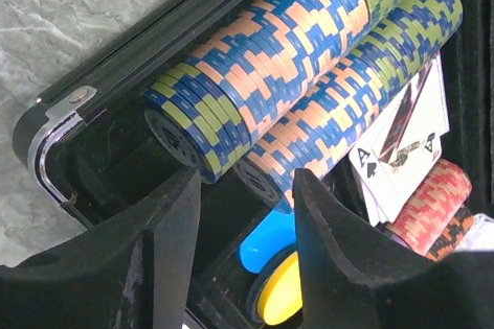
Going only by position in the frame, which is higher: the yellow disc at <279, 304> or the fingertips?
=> The fingertips.
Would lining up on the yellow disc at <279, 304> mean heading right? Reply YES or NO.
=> YES.
